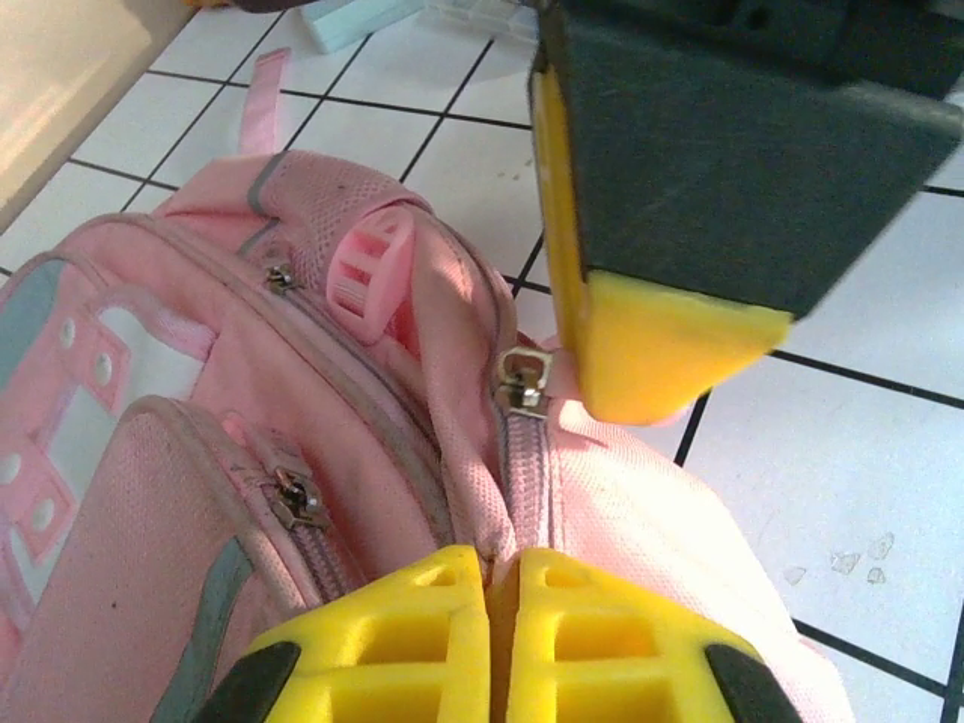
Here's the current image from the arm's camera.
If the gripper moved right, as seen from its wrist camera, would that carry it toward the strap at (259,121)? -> No
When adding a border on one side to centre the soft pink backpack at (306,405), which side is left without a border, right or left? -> Right
